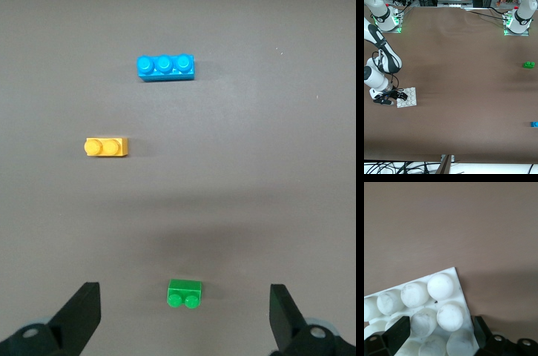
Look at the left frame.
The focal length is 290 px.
> Does the green brick at (185, 293) have a width larger than 10cm?
A. No
B. Yes
A. No
> What is the depth value of the green brick at (185, 293)?
A. 93.2cm
B. 159.9cm
C. 54.4cm
D. 274.2cm
C. 54.4cm
